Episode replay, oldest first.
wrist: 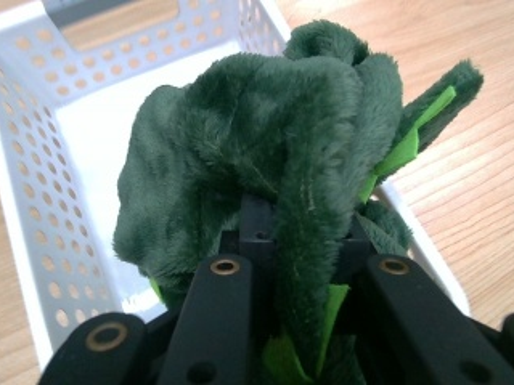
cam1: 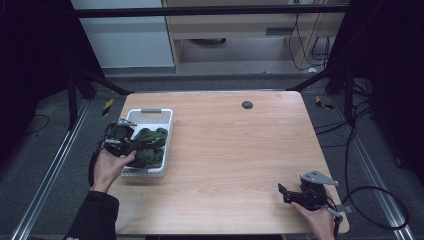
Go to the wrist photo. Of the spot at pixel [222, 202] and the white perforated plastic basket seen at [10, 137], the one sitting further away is the white perforated plastic basket seen at [10, 137].
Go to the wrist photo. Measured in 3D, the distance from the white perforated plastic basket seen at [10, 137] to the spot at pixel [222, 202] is 0.146 m.
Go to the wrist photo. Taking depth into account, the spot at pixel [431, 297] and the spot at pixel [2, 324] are 0.257 m apart.
